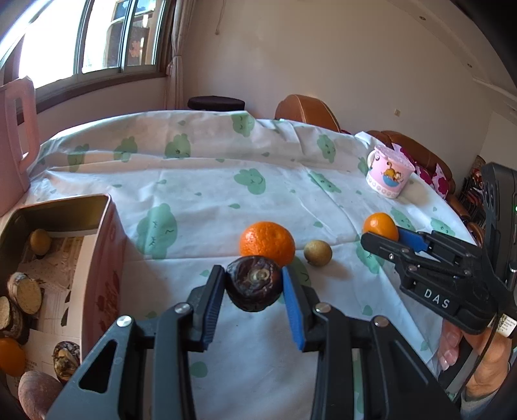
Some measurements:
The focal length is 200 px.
Question: Can I get the width of the small tan fruit at column 316, row 251?
Answer: 25 mm

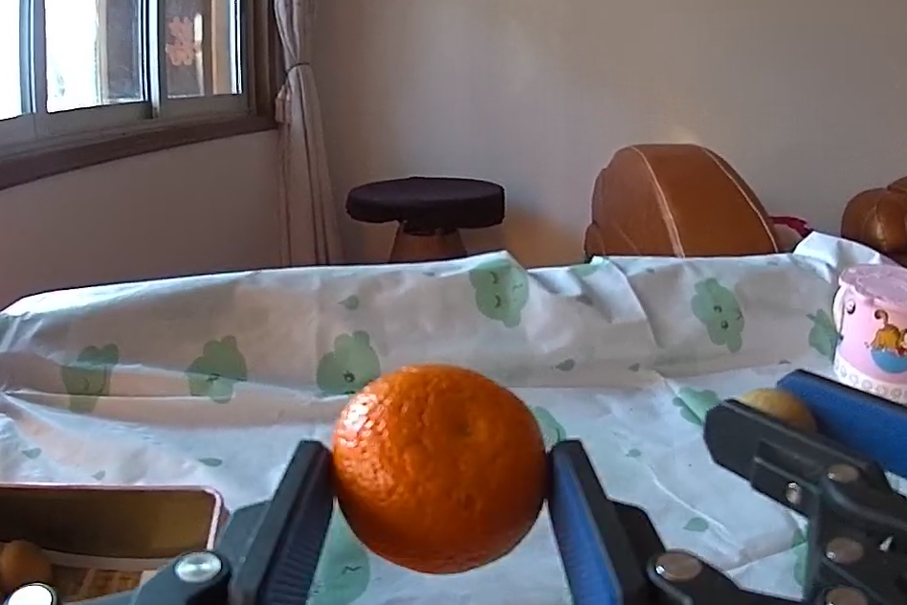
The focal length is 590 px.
Question: Can I get the width of the small orange fruit at column 436, row 449?
Answer: 40 mm

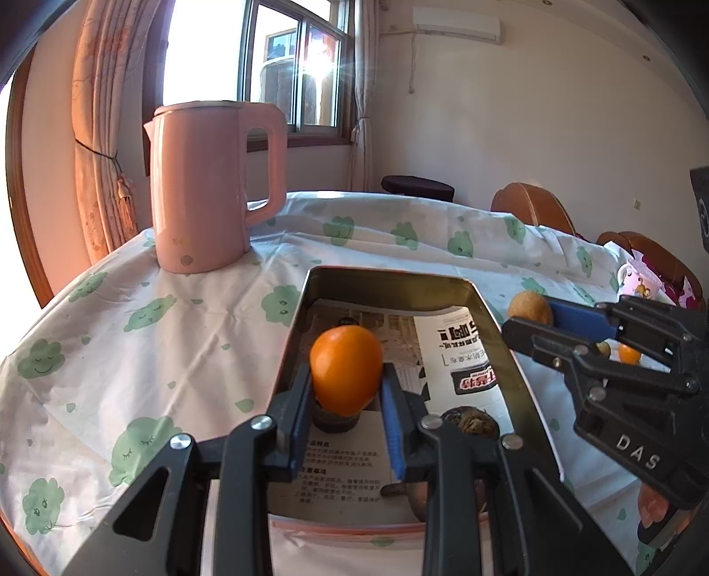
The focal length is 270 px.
Question: Can I get the width of the tangerine at column 345, row 355?
Answer: 29 mm

